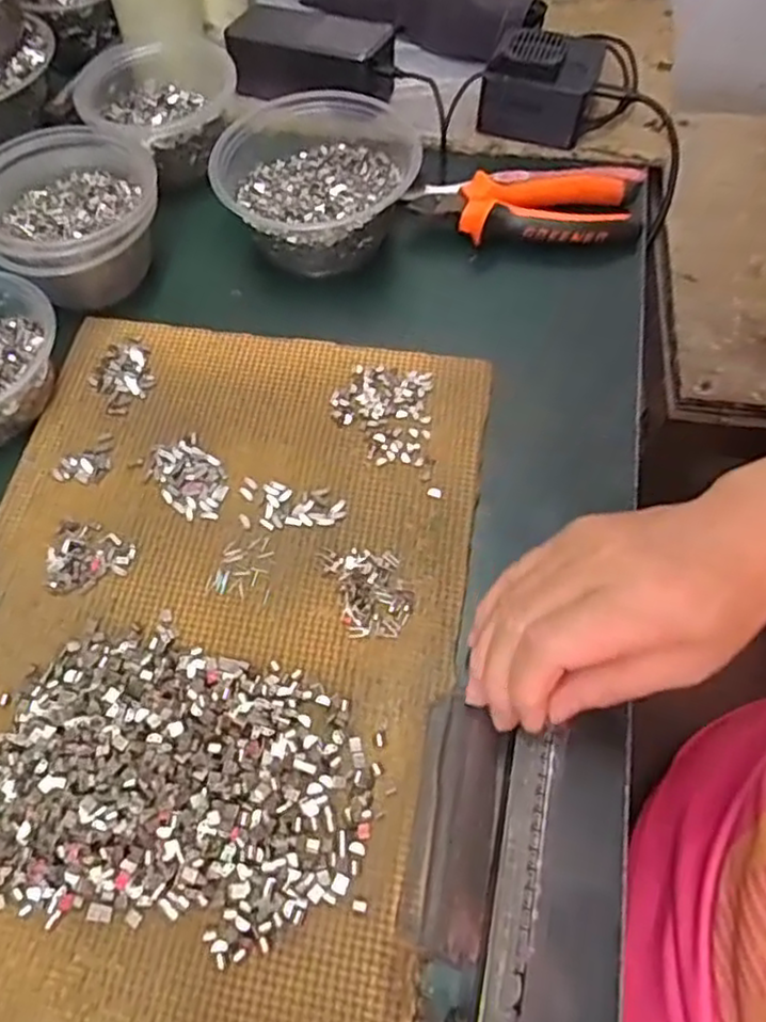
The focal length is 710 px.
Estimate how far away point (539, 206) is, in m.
0.487
